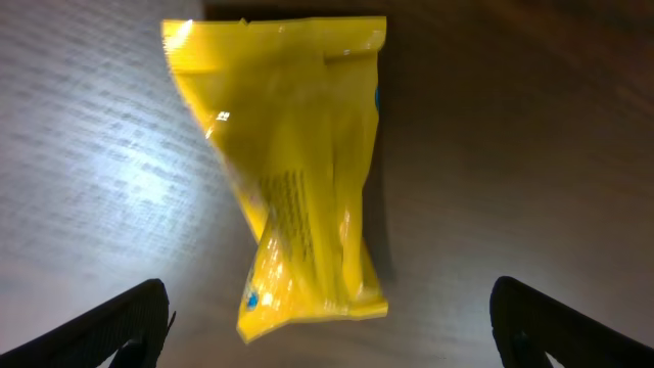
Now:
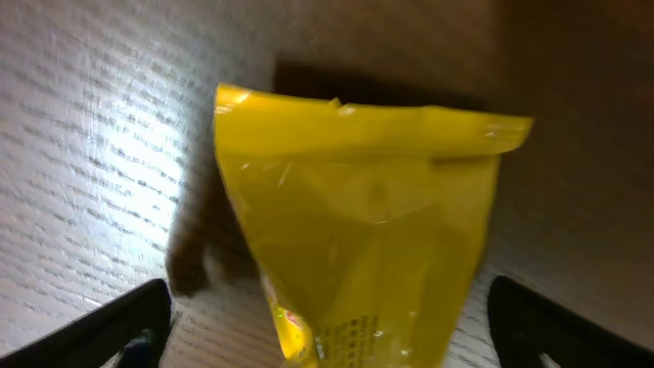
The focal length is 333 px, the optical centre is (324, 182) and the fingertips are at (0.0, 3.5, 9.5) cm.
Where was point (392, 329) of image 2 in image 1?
[315, 178]
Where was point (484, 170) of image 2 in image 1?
[370, 64]
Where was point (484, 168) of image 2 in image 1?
[370, 63]
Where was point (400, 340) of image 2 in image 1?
[323, 189]
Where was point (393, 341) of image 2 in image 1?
[318, 188]
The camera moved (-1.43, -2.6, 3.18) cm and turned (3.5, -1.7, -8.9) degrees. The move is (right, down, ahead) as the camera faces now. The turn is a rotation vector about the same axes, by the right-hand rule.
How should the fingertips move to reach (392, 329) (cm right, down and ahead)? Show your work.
In image 1: (315, 178)
Lens distortion: small
Corrected for the turn = (315, 178) rotated by (-3.5, 1.7, 8.9) degrees = (324, 198)
Parallax in y = 198 - 329 = -131 px
Pixels from centre = 198 - 182 = 16 px
Depth = (focal length × move down - pixels from centre × move ahead) / parallax = (333 × (-2.6) - 16 × 3.18) / (-131) = (-865.8 - 50.88) / (-131) = -916.68 / (-131) = 7.0 cm
Right of the camera = (x - centre x) × depth / focal length = (392 - 324) × 7.0 / 333 = 1.4 cm
Down from the camera = (y - centre y) × depth / focal length = (329 - 182) × 7.0 / 333 = 3.1 cm
From the fingertips = (right, down, depth) - fingertips = (1.4, 3.1, 7.0) - (0.0, 3.5, 9.5) = (1.4, -0.4, -2.5) cm
If I closed now, would that point be between the fingertips? maybe
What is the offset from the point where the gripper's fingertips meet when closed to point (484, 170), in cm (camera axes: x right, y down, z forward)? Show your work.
In image 1: (370, 64)
Lens distortion: small
Corrected for the turn = (370, 64) rotated by (-3.5, 1.7, 8.9) degrees = (395, 95)
Parallax in x = 395 - 484 = -89 px
Pixels from centre = 395 - 324 = 71 px
Depth = (focal length × move right - pixels from centre × move ahead) / parallax = (333 × (-1.43) - 71 × 3.18) / (-89) = (-476.19 - 225.78) / (-89) = -701.97 / (-89) = 7.9 cm
Right of the camera = (x - centre x) × depth / focal length = (484 - 324) × 7.9 / 333 = 3.8 cm
Down from the camera = (y - centre y) × depth / focal length = (170 - 182) × 7.9 / 333 = -0.3 cm
From the fingertips = (right, down, depth) - fingertips = (3.8, -0.3, 7.9) - (0.0, 3.5, 9.5) = (3.8, -3.8, -1.6) cm
If I closed now, would that point be between the fingertips? no
